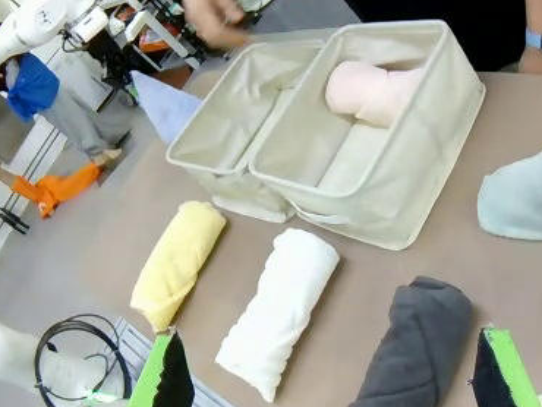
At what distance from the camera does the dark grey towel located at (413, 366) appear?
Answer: 51.9 cm
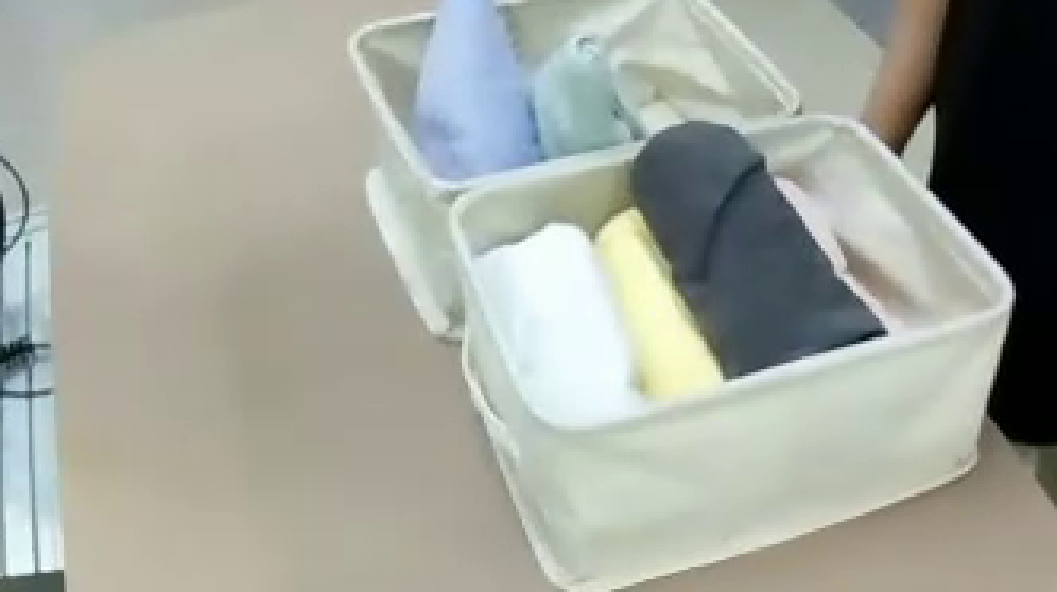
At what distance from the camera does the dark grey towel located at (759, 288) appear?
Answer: 61.7 cm
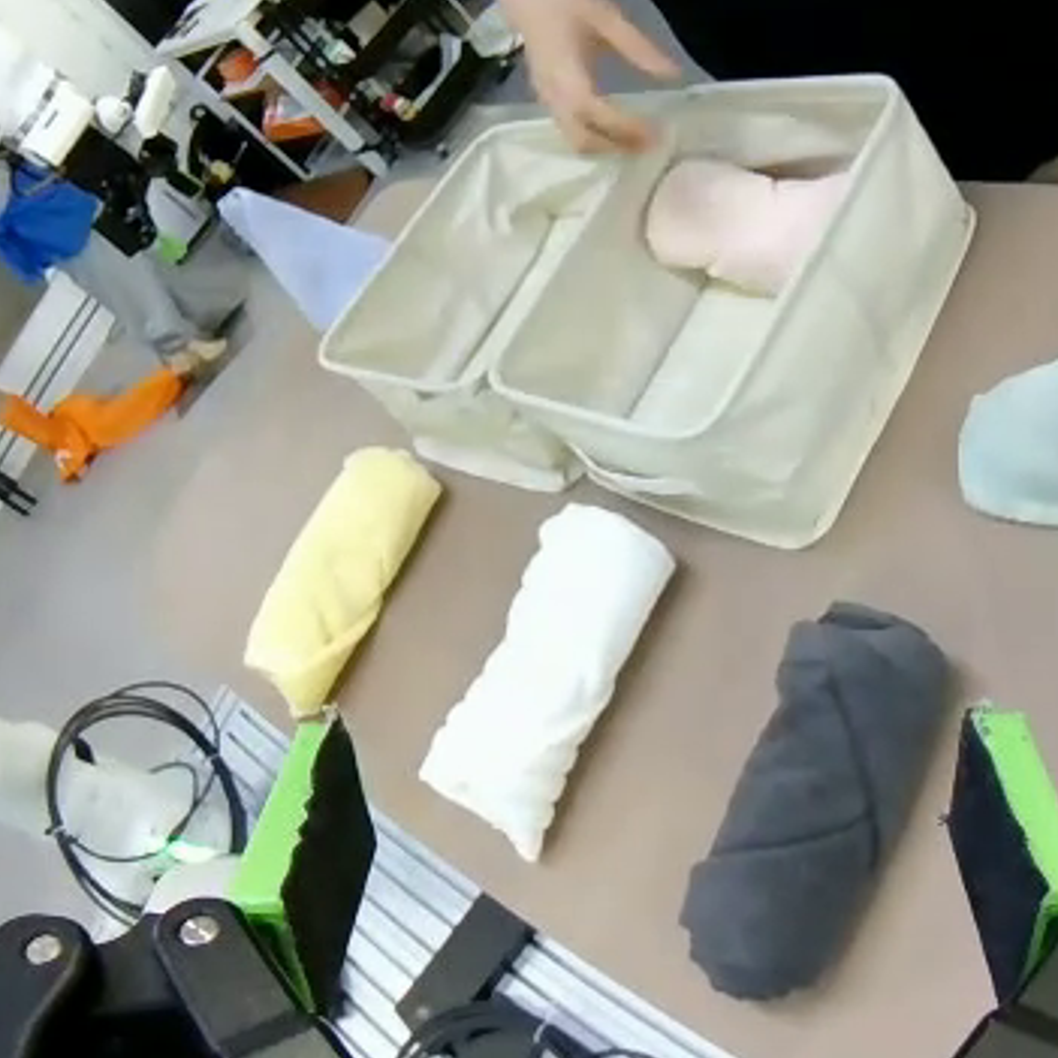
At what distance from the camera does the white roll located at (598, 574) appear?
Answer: 67.3 cm
